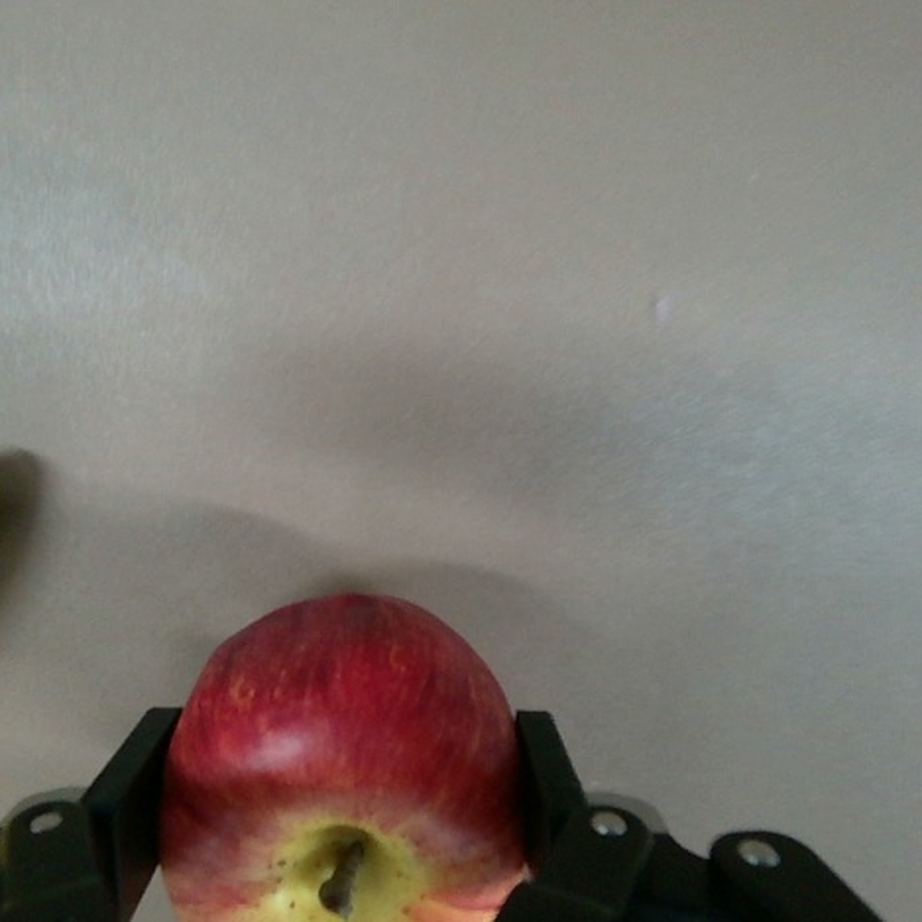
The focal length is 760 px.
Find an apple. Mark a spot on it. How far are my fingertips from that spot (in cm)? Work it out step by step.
Where the fingertips would meet: at (347, 768), depth ≈ 16.4 cm
Apple: at (343, 777), depth ≈ 12.1 cm
Forward = object depth − fingertip depth = 12.1 − 16.4 = -4.3 cm
Right of the fingertips ≈ 0.2 cm
Down from the fingertips ≈ -1.5 cm
Distance = √(forward² + right² + down²) = √((-4.3)² + 0.2² + (-1.5)²) = 4.6 cm
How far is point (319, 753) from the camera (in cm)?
12.1
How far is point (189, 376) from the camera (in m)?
0.191
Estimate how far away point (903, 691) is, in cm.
21.9
